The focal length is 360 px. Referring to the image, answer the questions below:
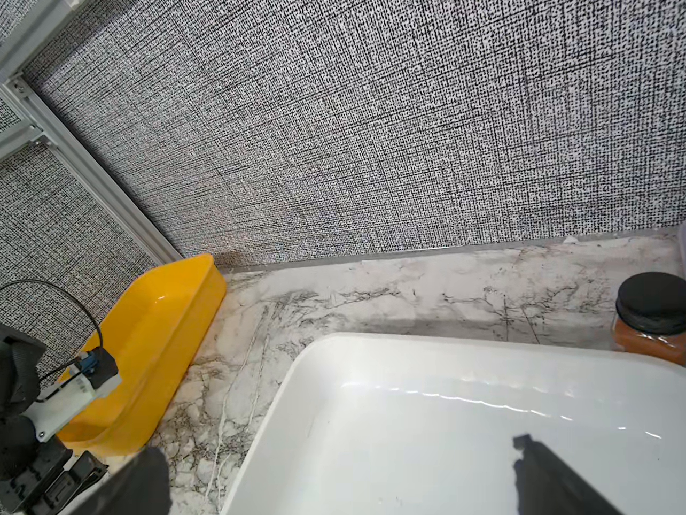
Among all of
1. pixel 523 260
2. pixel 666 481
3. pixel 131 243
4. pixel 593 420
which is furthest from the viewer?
pixel 131 243

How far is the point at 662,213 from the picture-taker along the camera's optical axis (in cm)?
41.9

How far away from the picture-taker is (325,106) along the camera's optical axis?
1.668 ft

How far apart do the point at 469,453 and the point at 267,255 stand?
55.3 centimetres

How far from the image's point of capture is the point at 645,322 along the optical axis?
0.243 m

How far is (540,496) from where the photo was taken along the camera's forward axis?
0.276ft

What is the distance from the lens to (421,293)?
496mm

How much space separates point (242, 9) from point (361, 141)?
21.5cm

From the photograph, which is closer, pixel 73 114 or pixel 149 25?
pixel 149 25

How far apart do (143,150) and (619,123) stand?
0.771m

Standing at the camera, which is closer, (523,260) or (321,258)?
(523,260)

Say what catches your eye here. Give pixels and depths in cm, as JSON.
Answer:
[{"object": "spice jar", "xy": [653, 318], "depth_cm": 24.0}]

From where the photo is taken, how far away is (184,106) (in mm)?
608

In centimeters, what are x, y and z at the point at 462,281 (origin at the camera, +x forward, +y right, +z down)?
(47.9, 15.9, 2.9)

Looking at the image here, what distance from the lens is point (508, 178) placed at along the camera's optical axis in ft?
1.541

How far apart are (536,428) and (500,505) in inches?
2.78

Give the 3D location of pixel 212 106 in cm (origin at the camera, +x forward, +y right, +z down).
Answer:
(58.3, -21.1, -22.8)

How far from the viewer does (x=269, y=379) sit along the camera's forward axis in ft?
1.687
